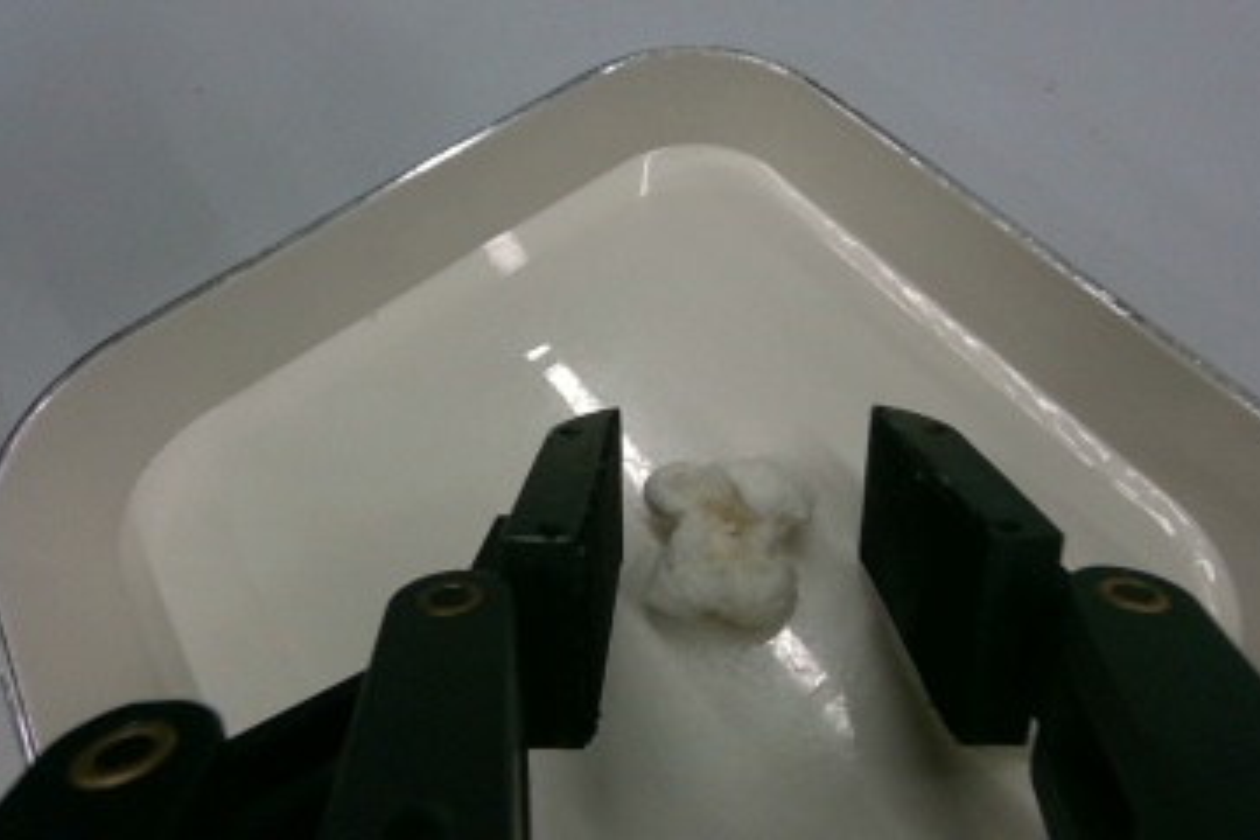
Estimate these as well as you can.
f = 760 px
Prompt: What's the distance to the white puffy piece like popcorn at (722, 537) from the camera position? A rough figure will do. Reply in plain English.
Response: In camera coordinates, the white puffy piece like popcorn at (722, 537) has a depth of 10 cm.

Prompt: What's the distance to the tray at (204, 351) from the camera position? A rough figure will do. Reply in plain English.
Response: In camera coordinates, the tray at (204, 351) has a depth of 13 cm.

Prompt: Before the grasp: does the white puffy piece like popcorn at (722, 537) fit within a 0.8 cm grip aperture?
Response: nope

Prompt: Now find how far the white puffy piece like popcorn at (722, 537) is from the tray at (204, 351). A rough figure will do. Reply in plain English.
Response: The white puffy piece like popcorn at (722, 537) lies at a distance from the tray at (204, 351) of about 9 cm.

